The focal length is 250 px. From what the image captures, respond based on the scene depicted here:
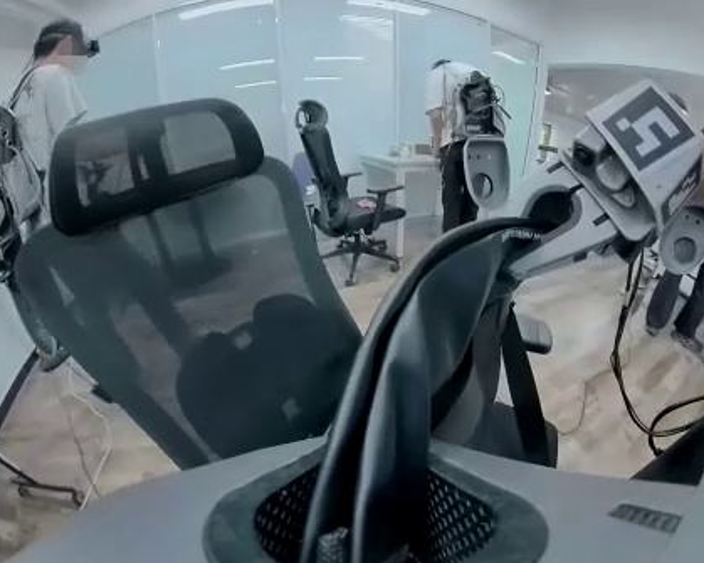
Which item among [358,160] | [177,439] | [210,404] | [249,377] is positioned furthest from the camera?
[358,160]

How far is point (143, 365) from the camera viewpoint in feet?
0.999

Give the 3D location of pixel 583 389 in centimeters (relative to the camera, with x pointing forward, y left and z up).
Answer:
(89.2, -114.0, -50.6)

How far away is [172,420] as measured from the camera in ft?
0.999

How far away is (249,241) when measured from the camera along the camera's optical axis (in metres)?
0.466

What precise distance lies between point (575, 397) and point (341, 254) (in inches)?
73.55

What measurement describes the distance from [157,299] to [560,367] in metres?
1.602

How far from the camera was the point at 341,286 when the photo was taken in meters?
1.802

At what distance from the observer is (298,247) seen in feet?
1.732

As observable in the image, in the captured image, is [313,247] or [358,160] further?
[358,160]

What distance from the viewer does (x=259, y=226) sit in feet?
1.587

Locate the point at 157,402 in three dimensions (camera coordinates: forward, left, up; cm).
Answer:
(30.0, 29.0, -16.9)

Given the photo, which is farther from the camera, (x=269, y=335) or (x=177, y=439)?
(x=269, y=335)

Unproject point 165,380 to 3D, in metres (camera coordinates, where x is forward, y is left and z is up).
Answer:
(0.319, 0.283, -0.141)

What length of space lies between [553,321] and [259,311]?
1698 millimetres

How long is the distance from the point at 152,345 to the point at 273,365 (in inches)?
8.17

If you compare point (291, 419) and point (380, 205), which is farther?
point (380, 205)

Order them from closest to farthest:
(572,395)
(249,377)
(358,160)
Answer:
(249,377)
(572,395)
(358,160)

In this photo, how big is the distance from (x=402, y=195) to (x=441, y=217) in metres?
1.342

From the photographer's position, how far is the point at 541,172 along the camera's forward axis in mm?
182

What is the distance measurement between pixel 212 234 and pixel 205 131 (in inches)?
7.22

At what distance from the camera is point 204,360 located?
367 millimetres

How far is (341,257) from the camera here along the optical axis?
2.148 m
